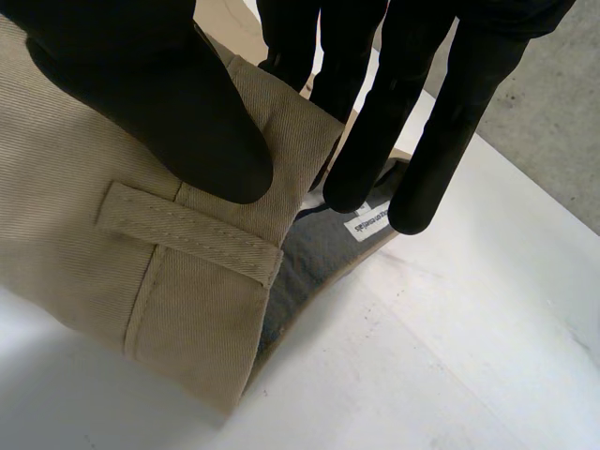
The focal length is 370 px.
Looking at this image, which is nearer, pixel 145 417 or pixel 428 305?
pixel 145 417

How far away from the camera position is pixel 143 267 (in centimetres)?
11.8

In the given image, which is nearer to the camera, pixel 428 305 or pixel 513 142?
pixel 428 305

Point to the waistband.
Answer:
[204, 307]

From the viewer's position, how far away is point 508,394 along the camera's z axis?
22.9 centimetres

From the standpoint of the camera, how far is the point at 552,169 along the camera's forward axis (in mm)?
613

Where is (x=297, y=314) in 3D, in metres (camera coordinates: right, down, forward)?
(0.000, 0.048, 0.192)

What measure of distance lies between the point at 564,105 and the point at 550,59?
75mm

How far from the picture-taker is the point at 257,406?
0.155 m

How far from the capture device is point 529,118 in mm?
608

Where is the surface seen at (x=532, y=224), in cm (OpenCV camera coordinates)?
(29.9, 0.3, 46.4)

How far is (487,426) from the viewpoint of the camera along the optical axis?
0.205 meters

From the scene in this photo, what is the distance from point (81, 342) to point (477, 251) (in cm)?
31.4

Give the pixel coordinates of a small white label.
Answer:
(370, 224)

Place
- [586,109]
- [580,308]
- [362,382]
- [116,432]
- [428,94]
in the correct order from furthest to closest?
[428,94]
[586,109]
[580,308]
[362,382]
[116,432]

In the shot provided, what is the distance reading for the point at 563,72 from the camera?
1.849 feet

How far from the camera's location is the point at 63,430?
0.126 metres

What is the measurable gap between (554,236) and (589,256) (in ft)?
0.232

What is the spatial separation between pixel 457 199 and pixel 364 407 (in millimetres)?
280
